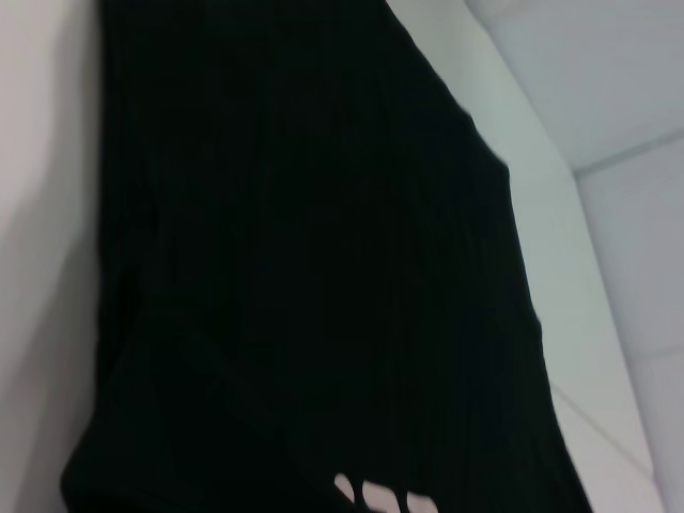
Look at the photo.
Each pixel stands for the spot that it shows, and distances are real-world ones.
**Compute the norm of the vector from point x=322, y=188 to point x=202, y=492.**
7.6in.

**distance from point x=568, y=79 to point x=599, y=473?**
24.3in.

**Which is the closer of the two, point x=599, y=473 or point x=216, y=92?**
Point x=216, y=92.

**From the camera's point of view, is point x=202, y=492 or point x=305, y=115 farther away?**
Point x=305, y=115.

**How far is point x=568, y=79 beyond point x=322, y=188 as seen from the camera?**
25.5in.

